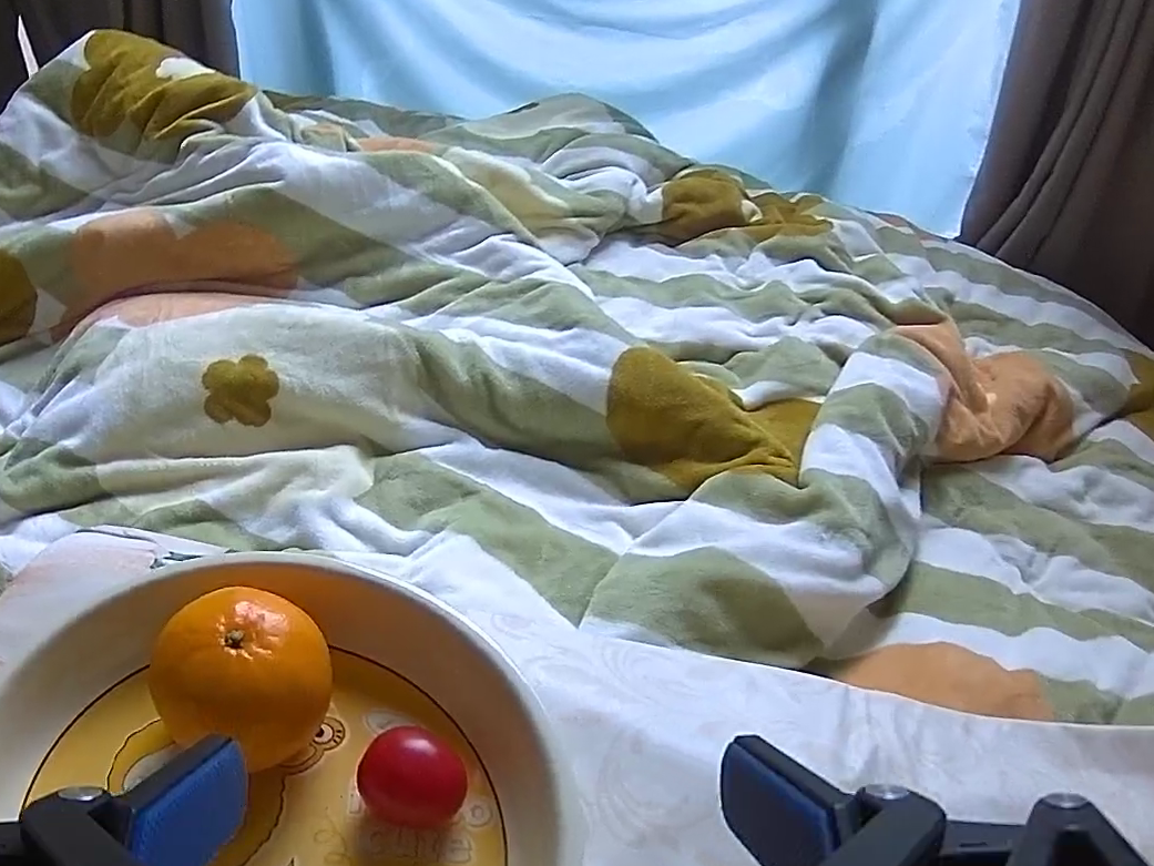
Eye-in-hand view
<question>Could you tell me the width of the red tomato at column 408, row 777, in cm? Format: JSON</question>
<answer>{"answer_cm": 3.2}</answer>
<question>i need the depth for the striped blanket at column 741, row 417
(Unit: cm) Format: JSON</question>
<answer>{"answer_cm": 61.3}</answer>
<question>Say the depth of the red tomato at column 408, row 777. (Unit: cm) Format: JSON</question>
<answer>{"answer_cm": 23.0}</answer>
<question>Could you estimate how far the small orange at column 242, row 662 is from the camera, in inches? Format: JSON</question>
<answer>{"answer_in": 9.0}</answer>
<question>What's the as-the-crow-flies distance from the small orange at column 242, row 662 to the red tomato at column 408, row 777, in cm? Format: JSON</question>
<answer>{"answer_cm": 5.8}</answer>
